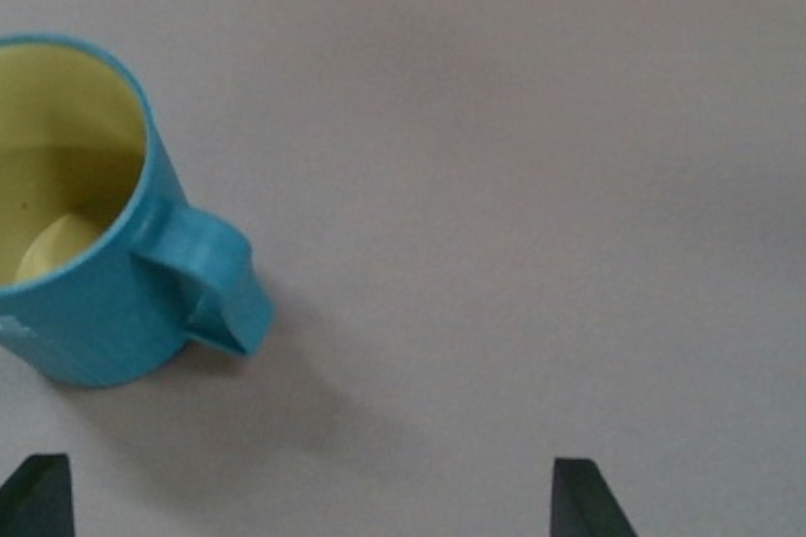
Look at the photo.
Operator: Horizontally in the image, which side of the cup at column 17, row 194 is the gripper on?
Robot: right
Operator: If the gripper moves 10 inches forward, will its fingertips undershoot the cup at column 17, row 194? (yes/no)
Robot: no
